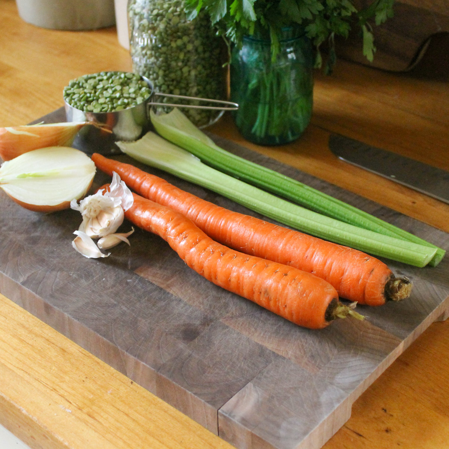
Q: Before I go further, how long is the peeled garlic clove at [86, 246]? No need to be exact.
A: 30 millimeters.
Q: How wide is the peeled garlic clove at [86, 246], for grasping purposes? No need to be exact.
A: 13 millimeters.
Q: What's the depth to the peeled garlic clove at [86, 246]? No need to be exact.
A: 651 millimeters.
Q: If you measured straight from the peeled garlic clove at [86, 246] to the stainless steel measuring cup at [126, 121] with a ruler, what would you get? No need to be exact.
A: 130 millimeters.
